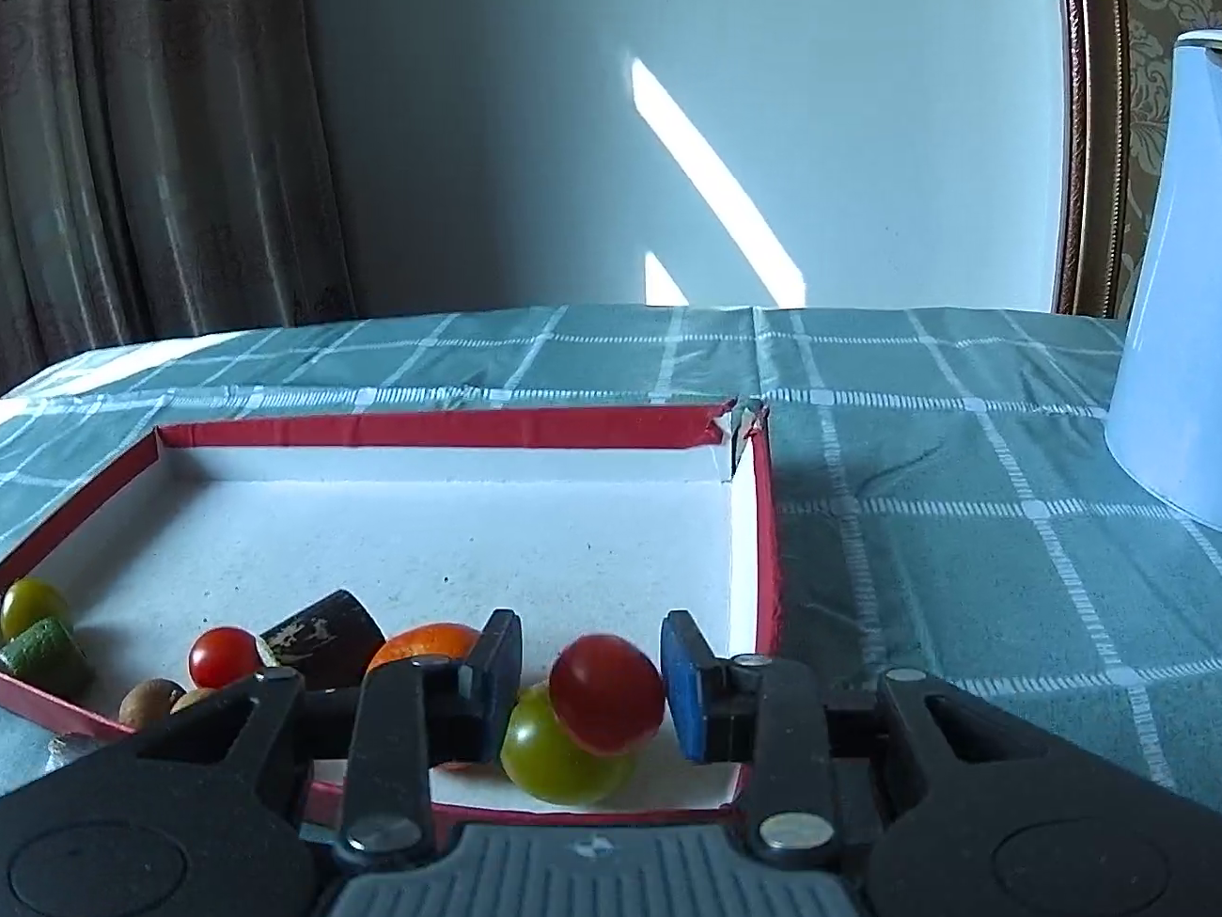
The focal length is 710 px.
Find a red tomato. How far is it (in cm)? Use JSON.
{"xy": [606, 687], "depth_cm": 13.2}
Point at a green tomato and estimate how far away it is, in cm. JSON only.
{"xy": [543, 763], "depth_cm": 14.4}
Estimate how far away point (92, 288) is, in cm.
79.4
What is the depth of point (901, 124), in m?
0.772
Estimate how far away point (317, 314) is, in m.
1.276
